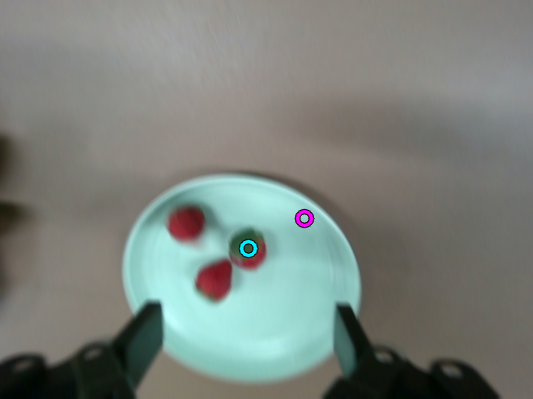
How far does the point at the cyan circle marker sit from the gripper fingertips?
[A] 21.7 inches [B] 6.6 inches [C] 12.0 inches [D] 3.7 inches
D
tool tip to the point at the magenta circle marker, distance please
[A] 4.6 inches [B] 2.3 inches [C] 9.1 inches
A
